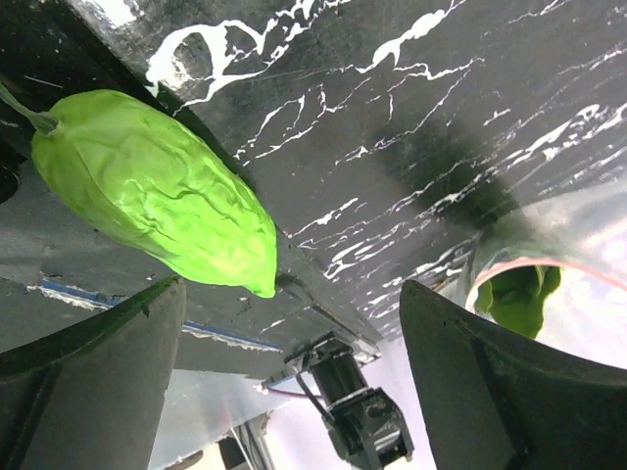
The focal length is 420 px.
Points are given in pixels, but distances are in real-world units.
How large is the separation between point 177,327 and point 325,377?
43.3cm

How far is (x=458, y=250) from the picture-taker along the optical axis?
1.411ft

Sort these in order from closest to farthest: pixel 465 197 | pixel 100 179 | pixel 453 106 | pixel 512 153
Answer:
pixel 100 179
pixel 453 106
pixel 512 153
pixel 465 197

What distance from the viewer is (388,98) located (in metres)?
0.177

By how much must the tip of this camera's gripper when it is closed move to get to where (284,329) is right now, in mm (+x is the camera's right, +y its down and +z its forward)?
(-19, 72, 257)

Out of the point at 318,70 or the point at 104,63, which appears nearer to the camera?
the point at 104,63

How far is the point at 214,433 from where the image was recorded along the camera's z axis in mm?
757

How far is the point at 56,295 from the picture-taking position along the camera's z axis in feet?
0.614

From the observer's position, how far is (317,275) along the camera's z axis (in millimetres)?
317

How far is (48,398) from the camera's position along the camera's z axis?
0.068m

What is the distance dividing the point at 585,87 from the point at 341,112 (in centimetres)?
17.1

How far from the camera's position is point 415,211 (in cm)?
29.5

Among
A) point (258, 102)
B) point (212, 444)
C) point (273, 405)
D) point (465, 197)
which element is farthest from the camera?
point (212, 444)

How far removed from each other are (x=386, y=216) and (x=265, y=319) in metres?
0.142

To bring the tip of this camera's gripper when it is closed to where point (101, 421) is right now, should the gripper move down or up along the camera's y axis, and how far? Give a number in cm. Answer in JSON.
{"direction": "down", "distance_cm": 2.1}

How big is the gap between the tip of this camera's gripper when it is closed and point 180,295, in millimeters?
40

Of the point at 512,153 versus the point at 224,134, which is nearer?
the point at 224,134

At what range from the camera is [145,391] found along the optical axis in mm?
113

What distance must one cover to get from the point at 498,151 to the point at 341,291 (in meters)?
0.174

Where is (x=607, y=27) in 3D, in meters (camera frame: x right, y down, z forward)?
(0.141, -0.099, 0.208)

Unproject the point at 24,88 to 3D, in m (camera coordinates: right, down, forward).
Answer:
(-0.077, -0.039, 0.108)

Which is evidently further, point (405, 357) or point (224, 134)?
point (405, 357)

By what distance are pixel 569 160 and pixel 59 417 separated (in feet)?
1.265

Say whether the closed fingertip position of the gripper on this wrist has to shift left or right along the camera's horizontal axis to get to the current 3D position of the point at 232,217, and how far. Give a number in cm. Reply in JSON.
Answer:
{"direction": "left", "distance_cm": 2.0}

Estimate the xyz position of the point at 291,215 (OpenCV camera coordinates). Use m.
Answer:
(-0.012, -0.010, 0.223)

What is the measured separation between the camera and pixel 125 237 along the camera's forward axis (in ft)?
0.403

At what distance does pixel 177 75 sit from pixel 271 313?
0.824ft
